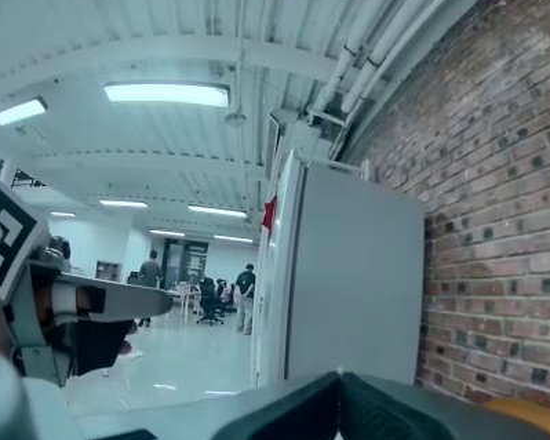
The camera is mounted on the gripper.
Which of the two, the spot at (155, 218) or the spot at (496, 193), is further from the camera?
spot at (155, 218)
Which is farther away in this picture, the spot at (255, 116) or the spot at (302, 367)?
spot at (255, 116)
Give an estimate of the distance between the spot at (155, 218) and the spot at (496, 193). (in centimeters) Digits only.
544.4
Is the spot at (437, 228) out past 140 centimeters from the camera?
no
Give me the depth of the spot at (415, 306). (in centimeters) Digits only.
57.1
